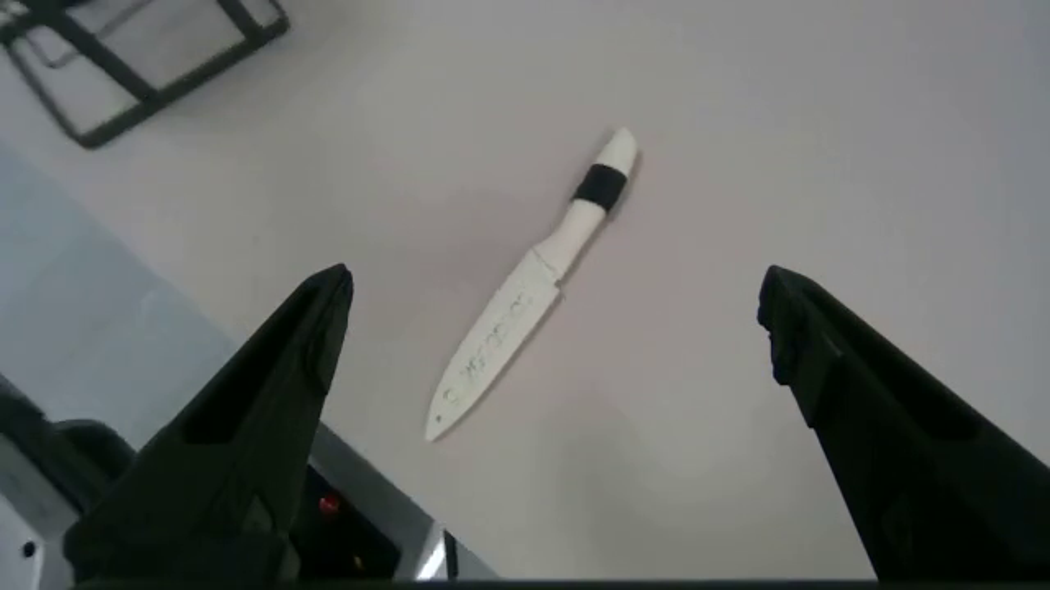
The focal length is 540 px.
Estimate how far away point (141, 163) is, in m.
0.32
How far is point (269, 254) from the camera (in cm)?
29.9
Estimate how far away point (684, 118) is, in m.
0.31
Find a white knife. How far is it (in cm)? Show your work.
Location: (522, 300)
Edge pixels: (425, 431), (636, 148)
Span in the image = √((636 − 425)² + (431 − 148)²) = 353 px
True span ≈ 18.9 cm
Depth = focal length × true span / span in the image = 540 × 18.9 / 353 = 28.9 cm
